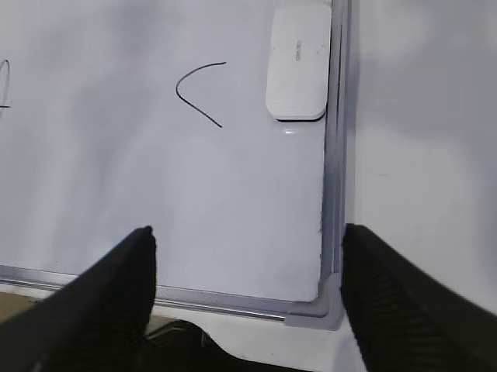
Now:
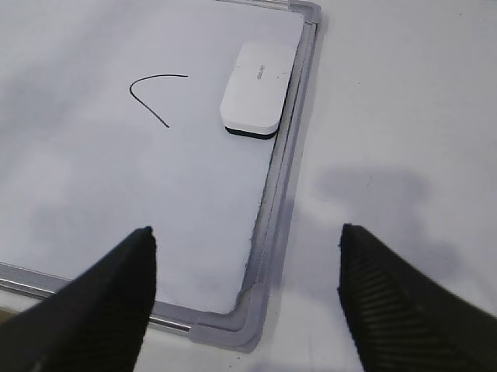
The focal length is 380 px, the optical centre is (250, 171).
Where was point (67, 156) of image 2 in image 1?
[144, 177]
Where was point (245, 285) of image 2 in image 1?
[323, 274]
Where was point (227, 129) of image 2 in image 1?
[276, 119]
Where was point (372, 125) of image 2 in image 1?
[425, 78]
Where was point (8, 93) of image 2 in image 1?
[75, 121]
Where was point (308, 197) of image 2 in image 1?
[367, 175]
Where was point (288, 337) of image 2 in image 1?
hidden
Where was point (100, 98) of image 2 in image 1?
[154, 109]
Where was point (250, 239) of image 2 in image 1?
[319, 231]
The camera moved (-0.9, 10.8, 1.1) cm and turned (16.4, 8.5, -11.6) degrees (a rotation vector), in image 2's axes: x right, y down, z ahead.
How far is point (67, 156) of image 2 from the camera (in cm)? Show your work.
Match in image 1: (144, 177)
Lens distortion: small
Corrected for the turn = (144, 177) rotated by (-16.4, -8.5, 11.6) degrees = (64, 262)
Parallax in y = 262 - 156 = 106 px
Pixels from centre = 262 - 171 = 91 px
Depth = (focal length × move down - pixels from centre × move ahead) / parallax = (380 × 10.8 - 91 × 1.1) / 106 = (4104 - 100.1) / 106 = 4003.9 / 106 = 37.8 cm
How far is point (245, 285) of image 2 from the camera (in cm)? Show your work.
Match in image 1: (323, 274)
Lens distortion: small
Corrected for the turn = (323, 274) rotated by (-16.4, -8.5, 11.6) degrees = (235, 410)
Parallax in y = 410 - 285 = 125 px
Pixels from centre = 410 - 171 = 239 px
Depth = (focal length × move down - pixels from centre × move ahead) / parallax = (380 × 10.8 - 239 × 1.1) / 125 = (4104 - 262.9) / 125 = 3841.1 / 125 = 30.7 cm
